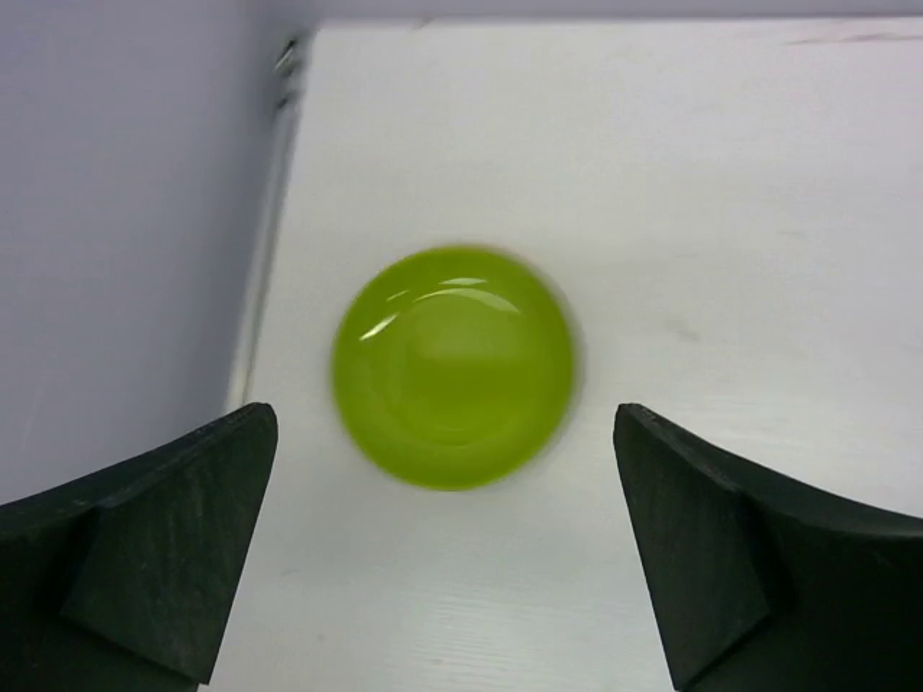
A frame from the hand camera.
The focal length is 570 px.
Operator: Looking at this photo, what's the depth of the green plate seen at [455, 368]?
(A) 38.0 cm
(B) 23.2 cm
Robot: A
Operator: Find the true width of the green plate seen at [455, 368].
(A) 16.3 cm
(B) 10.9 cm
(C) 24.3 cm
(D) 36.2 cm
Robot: A
